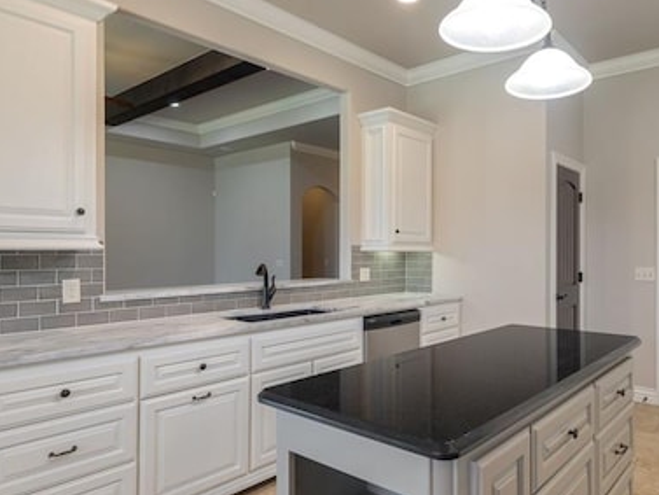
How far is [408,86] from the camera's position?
466 centimetres

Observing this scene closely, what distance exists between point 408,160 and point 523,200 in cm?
105

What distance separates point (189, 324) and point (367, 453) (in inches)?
71.7

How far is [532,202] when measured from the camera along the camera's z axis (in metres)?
3.74

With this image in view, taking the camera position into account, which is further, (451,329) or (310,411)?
(451,329)

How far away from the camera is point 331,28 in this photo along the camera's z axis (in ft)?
12.4

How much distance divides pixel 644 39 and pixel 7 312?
4517 mm

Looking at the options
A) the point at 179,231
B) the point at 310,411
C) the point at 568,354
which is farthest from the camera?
the point at 179,231

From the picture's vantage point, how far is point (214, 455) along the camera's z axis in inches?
106

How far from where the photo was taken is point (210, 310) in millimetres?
3327

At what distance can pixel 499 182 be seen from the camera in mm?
3967

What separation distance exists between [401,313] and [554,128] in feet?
6.47

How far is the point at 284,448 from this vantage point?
1.47 m

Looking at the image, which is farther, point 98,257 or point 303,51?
point 303,51

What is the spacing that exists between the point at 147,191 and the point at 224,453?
5576mm

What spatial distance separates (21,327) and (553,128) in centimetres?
368

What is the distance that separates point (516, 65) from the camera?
12.6ft

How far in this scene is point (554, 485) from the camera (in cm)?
140

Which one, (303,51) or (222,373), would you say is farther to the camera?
(303,51)

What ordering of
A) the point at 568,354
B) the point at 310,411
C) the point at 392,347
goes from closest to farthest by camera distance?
the point at 310,411 → the point at 568,354 → the point at 392,347

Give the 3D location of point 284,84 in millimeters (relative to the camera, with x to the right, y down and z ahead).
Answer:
(-444, -1746, 5360)

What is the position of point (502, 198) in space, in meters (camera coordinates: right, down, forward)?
(1.47, -0.42, 3.94)

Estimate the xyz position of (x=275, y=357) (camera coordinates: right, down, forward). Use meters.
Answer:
(-0.28, 0.62, 2.89)
